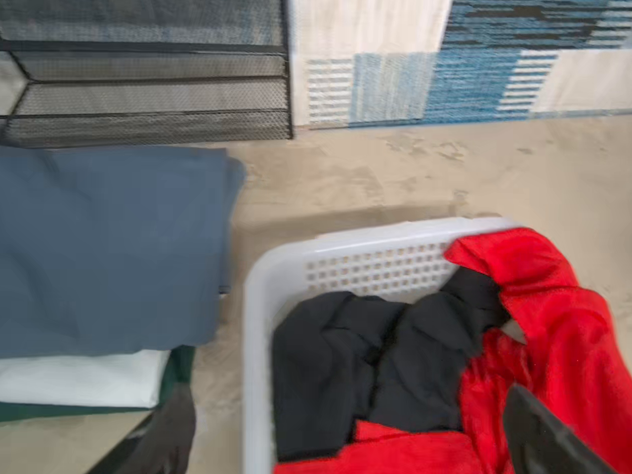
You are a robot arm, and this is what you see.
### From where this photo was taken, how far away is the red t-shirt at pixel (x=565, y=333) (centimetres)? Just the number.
25.5

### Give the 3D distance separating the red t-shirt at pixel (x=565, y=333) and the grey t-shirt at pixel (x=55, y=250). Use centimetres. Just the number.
44.3

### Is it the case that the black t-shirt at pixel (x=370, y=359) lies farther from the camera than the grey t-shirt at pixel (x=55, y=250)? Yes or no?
no

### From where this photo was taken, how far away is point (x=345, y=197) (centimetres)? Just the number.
46.1

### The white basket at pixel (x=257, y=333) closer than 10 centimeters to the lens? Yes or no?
no

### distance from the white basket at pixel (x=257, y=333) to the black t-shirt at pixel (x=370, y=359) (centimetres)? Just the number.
9.7

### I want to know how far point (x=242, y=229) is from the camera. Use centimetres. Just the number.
43.4

